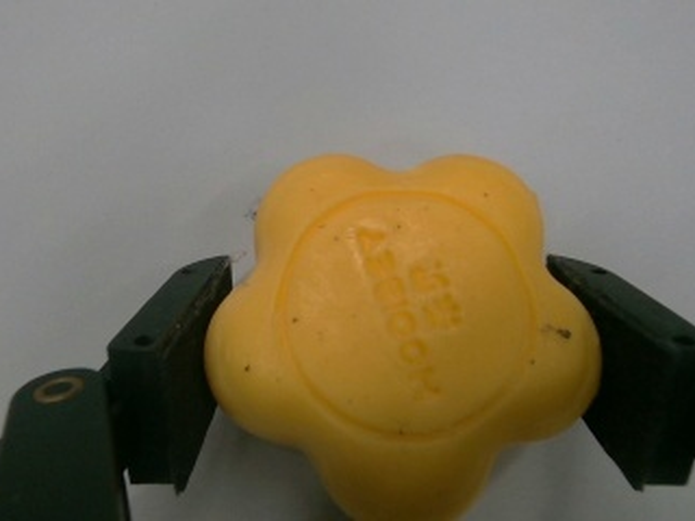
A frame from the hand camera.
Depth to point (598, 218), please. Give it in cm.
11.6cm

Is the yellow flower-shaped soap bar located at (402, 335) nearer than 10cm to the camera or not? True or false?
true

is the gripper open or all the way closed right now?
partly open, around an object

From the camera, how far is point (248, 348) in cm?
6.3cm

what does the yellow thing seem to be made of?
it seems to be made of a smooth, waxy material like soap.

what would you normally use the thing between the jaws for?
it looks like a bar of soap, so it's normally used for washing your hands or body.

